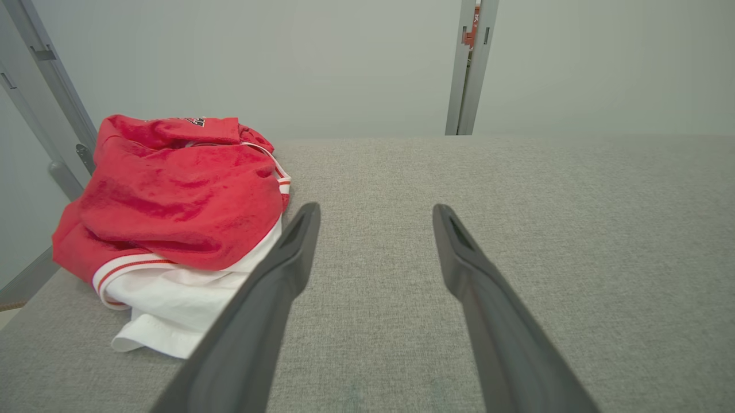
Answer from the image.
Operator: Give me the range from the camera to the point at (109, 186). Give it in cm.
Robot: Its depth is about 21.1 centimeters.
Operator: Let me know the depth of the point at (342, 154). Give it in cm.
Robot: 39.8 centimeters.
Operator: What is the depth value of the point at (336, 116)? Give it in cm.
Robot: I'd estimate 73.5 centimeters.
Operator: Tell me the distance between the camera and the point at (105, 42). Give it in cm.
Robot: 62.9 centimeters or so.
